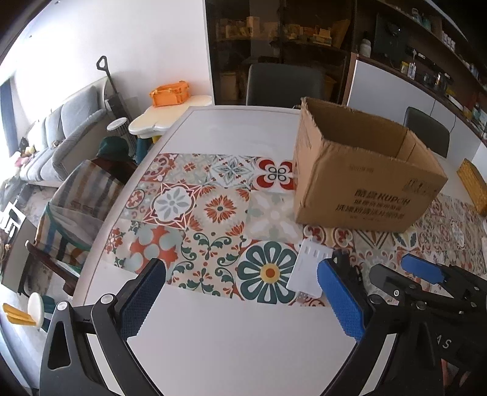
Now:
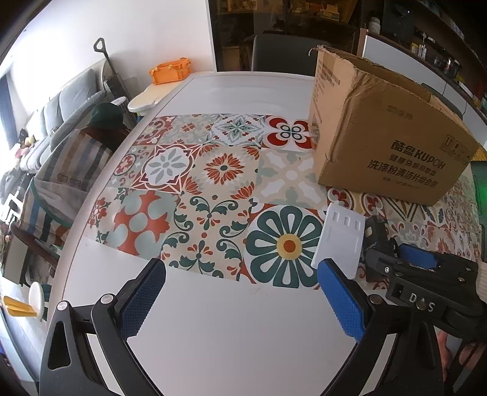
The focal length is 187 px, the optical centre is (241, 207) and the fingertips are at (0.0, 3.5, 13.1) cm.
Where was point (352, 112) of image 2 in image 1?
[319, 173]
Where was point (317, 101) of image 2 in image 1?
[298, 152]
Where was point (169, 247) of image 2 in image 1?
[178, 272]
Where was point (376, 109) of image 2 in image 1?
[340, 168]
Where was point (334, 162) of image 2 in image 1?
[307, 207]
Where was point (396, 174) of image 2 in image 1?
[362, 213]
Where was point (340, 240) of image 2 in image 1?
[309, 269]
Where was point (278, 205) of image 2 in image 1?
[262, 241]
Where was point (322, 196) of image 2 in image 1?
[299, 232]
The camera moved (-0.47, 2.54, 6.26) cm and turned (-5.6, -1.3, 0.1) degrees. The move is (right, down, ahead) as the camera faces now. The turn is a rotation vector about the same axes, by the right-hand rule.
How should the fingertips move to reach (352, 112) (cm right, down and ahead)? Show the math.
Same point in image 1: (319, 173)
Lens distortion: too large to triangulate
Depth by eye ~ 12.7 cm
Right of the camera ~ 9.7 cm
Down from the camera ~ -8.2 cm
Offset = (right, down, depth) - fingertips = (9.7, -8.2, 12.7) - (0.0, 3.5, 13.1) = (9.7, -11.7, -0.4) cm
Would the fingertips close on that exact spot? no
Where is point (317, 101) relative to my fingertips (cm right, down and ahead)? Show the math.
Same point in image 1: (298, 152)
Lens distortion: too large to triangulate
Depth by eye ~ 21.3 cm
Right of the camera ~ 10.4 cm
Down from the camera ~ -14.5 cm
Offset = (right, down, depth) - fingertips = (10.4, -14.5, 21.3) - (0.0, 3.5, 13.1) = (10.4, -18.0, 8.2) cm
Would the fingertips close on that exact spot? no
